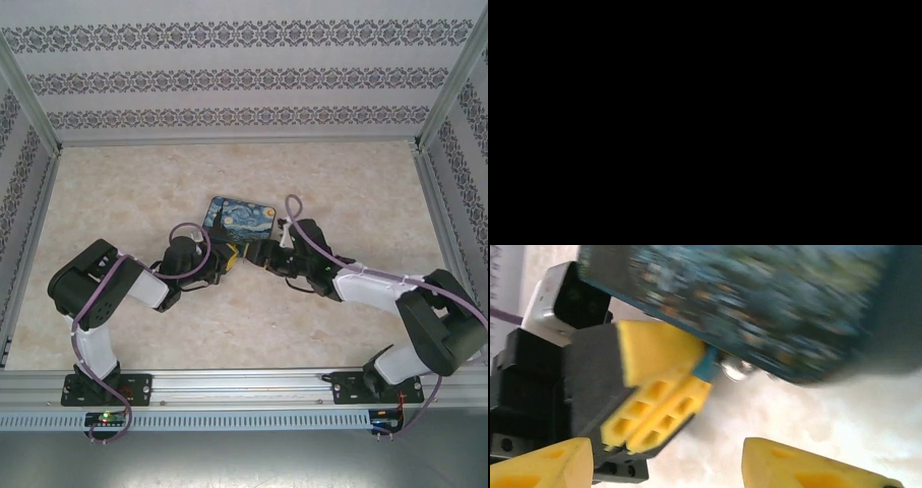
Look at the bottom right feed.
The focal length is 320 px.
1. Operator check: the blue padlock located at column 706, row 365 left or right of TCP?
Right.
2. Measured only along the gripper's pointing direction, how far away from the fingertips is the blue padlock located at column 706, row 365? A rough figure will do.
Roughly 5 centimetres.
